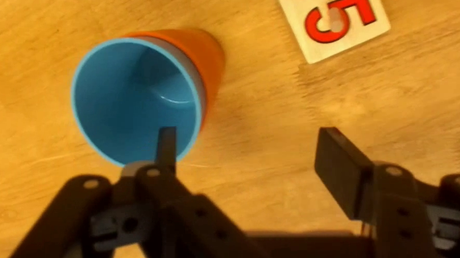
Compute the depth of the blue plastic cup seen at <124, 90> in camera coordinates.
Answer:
Close to 26.6 centimetres.
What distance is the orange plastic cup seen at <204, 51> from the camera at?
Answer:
23.7 centimetres, roughly.
